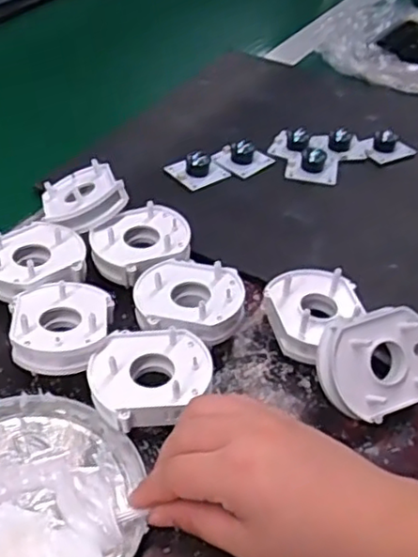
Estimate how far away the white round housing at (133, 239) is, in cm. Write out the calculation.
Edges: (95, 266), (187, 220)
Actual span: about 7.5 cm
Span in pixels = sqrt((187 - 95)^2 + (266 - 220)^2) = 103 px
Focal length: about 640 px
Distance = focal length * actual span / span in pixels = 640 * 7.5 / 103 = 46.6 cm
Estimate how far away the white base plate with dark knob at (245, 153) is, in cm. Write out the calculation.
Edges: (211, 156), (275, 162)
Actual span: about 5.8 cm
Span in pixels = sqrt((275 - 211)^2 + (162 - 156)^2) = 64 px
Distance = focal length * actual span / span in pixels = 640 * 5.8 / 64 = 58.0 cm
